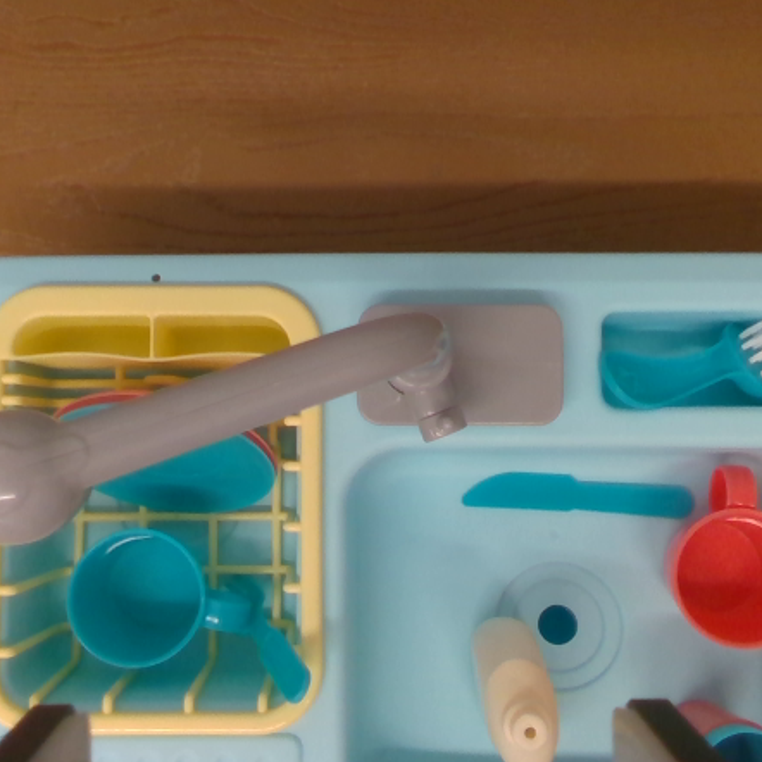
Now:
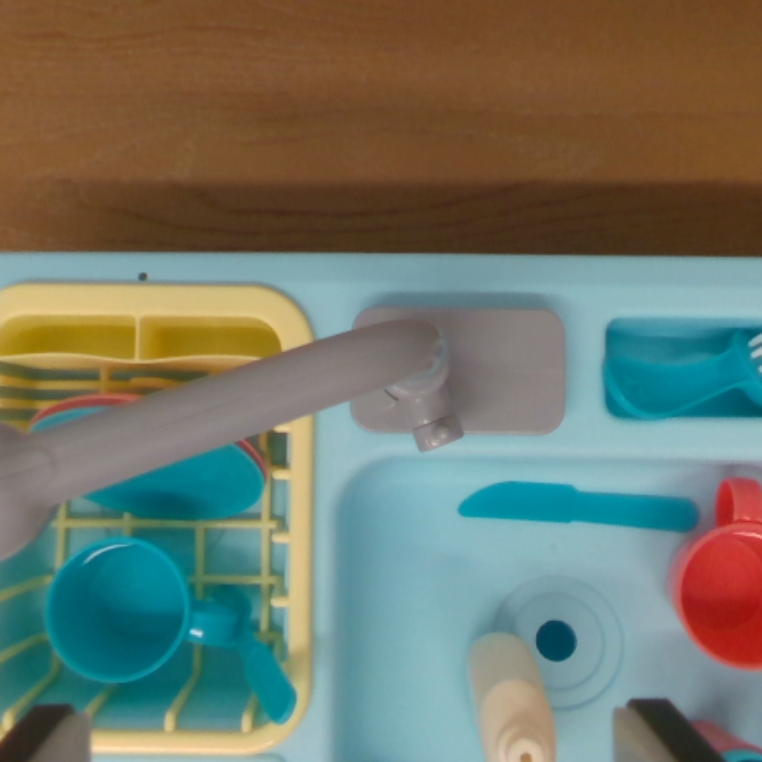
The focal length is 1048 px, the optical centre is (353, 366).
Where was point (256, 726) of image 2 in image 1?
[271, 706]
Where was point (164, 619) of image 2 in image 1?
[181, 607]
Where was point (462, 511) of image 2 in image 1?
[466, 501]
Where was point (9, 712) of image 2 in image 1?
[34, 697]
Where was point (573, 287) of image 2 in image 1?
[569, 283]
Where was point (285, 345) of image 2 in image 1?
[293, 341]
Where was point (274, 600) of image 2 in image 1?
[287, 587]
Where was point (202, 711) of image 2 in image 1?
[219, 693]
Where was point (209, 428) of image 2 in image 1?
[229, 416]
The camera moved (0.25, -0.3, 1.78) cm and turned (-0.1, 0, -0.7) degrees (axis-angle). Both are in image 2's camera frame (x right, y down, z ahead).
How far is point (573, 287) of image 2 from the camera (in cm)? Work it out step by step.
In image 1: (569, 283)
Lens distortion: small
Without the rotation = (569, 283) rotated by (0.1, 0, 0.7) degrees = (570, 284)
Shift in x = 570 - 573 = -3 px, too small to triangulate
Estimated depth ≈ 42.6 cm
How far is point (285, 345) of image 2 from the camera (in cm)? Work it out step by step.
In image 1: (293, 341)
Lens distortion: small
Without the rotation = (293, 341) rotated by (0.1, 0, 0.7) degrees = (293, 338)
Shift in x = 293 - 285 = 8 px, too small to triangulate
Estimated depth ≈ 42.2 cm
